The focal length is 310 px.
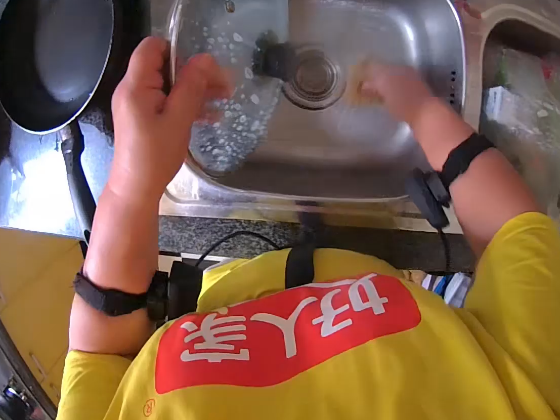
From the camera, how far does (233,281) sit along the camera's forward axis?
12.83 inches

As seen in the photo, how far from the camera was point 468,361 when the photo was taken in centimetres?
14.2

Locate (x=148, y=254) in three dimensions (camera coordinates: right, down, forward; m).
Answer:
(-0.100, 0.034, 0.222)

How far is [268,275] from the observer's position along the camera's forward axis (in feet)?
1.032

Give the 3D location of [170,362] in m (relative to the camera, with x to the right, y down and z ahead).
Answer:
(-0.076, 0.108, 0.192)

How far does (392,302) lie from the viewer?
198mm

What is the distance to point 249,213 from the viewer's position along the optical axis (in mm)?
419

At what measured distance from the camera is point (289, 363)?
193 mm

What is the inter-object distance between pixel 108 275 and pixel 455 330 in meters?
0.254

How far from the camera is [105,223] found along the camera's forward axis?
0.207 meters

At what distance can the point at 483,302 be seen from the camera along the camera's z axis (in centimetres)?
19.3

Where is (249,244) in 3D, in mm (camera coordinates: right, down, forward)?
(-43, 48, 438)

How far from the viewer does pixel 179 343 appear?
20.6 centimetres
